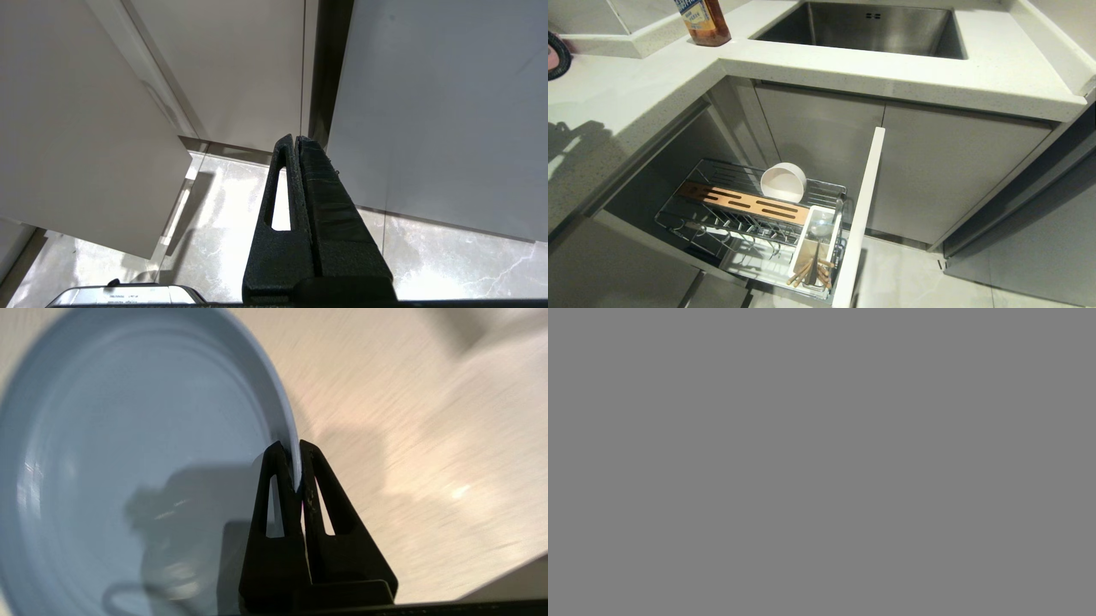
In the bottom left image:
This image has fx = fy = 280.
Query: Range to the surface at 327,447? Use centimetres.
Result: ~21.2 centimetres
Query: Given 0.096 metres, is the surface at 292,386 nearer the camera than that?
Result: no
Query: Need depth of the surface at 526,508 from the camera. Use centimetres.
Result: ~18.9 centimetres
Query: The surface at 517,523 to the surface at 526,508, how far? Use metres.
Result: ~0.013 metres
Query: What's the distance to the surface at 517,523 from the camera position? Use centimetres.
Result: ~18.6 centimetres
